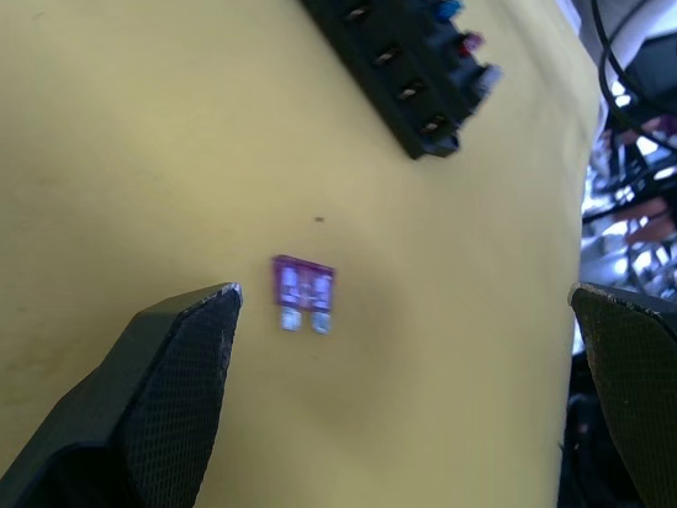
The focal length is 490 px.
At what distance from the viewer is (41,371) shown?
8.3 cm

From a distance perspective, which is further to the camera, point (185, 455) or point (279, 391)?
point (279, 391)

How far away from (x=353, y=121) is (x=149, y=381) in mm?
132

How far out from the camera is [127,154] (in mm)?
103

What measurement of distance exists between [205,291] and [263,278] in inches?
1.09

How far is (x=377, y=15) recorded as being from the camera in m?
0.174

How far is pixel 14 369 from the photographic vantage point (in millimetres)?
81

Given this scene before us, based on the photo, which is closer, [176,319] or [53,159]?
[176,319]

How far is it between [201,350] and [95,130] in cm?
5.4

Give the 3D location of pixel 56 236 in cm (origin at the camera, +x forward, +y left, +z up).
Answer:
(9.0, 5.1, 0.3)

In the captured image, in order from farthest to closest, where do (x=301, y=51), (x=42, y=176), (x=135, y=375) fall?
1. (x=301, y=51)
2. (x=42, y=176)
3. (x=135, y=375)

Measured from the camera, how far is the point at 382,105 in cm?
18.5

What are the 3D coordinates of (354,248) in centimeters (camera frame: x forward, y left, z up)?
(14.2, -0.5, 0.2)

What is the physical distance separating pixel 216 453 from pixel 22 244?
5.0 cm

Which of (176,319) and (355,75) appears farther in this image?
(355,75)

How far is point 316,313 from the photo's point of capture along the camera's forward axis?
12.2 centimetres

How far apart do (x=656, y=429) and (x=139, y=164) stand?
10.6cm

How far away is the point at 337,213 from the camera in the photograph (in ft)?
0.469

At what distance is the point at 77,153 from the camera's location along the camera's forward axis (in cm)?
9.7

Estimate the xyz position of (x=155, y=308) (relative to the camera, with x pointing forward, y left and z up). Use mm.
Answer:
(76, 28, -8)

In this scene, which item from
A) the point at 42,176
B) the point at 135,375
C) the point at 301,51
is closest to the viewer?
the point at 135,375

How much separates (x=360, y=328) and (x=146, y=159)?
6.7 cm

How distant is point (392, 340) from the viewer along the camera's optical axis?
138 mm
